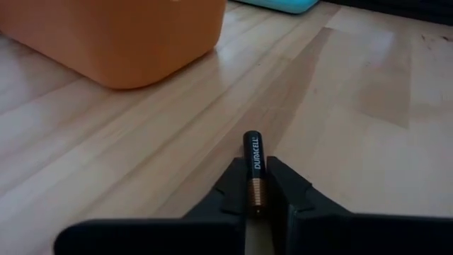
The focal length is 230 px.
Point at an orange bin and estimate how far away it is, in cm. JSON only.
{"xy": [124, 41], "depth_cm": 12.2}
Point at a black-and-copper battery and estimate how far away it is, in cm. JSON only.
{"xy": [253, 151], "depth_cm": 10.3}
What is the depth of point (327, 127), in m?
0.125
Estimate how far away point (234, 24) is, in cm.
22.3
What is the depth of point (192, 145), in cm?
11.2
